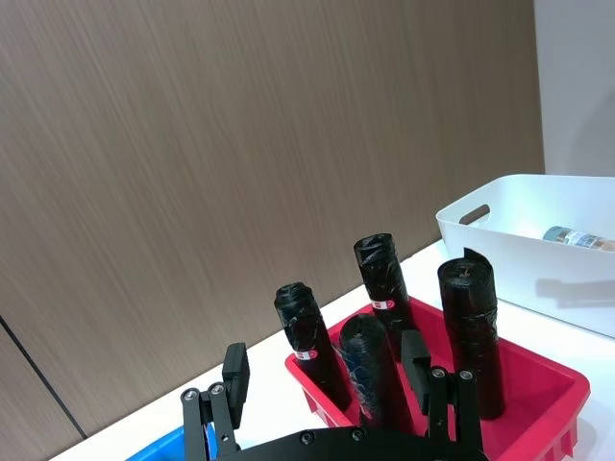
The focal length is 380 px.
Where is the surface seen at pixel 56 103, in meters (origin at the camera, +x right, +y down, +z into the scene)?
(-0.295, -0.142, 0.437)

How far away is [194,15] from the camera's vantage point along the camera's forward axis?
482mm

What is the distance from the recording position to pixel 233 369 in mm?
165

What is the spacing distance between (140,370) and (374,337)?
1.319ft

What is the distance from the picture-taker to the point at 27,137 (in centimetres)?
43.0

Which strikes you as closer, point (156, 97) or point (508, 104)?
point (156, 97)

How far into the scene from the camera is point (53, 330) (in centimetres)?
47.8

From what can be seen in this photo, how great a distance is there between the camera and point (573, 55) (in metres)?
0.718

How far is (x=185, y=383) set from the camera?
1.873 ft

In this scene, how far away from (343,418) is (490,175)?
62.4 cm

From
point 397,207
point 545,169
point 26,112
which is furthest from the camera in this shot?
point 545,169

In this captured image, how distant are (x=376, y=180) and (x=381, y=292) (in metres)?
0.272

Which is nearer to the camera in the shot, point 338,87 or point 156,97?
point 156,97

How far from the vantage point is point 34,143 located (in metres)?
0.434

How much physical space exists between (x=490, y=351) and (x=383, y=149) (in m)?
0.397

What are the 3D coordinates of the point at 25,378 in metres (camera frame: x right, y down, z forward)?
(-0.359, 0.194, 0.474)

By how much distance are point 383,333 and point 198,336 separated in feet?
1.184

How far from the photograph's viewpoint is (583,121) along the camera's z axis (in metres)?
0.747

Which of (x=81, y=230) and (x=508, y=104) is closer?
(x=81, y=230)

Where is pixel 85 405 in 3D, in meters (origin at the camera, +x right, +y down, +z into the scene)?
(-0.307, 0.247, 0.512)

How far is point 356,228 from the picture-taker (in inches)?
25.84

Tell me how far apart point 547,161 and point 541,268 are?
0.521 metres

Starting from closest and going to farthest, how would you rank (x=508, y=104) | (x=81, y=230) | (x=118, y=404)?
(x=81, y=230)
(x=118, y=404)
(x=508, y=104)
